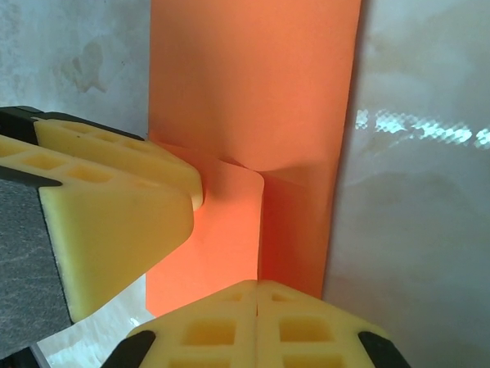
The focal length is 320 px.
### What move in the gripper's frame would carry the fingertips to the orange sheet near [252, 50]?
2 mm left, then 64 mm up, then 37 mm forward

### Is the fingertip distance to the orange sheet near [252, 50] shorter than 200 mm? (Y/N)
Y

